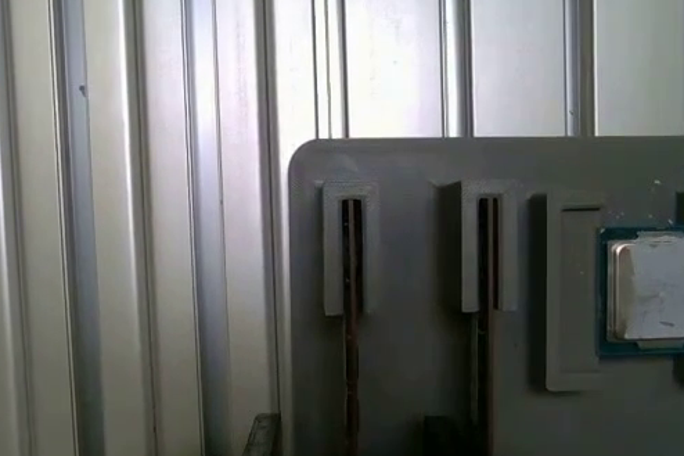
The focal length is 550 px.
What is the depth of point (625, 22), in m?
0.171
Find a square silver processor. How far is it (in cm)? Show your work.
Position in the image: (663, 272)
Edges: (660, 346), (662, 233)
Apparent size = sqrt((662 - 660)**2 + (346 - 233)**2) = 113 px
Actual size ~ 3.2 cm
Depth = focal length * actual size / apparent size = 550 * 3.2 / 113 = 15.6 cm
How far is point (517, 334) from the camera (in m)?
0.165
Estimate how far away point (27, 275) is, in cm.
16.9
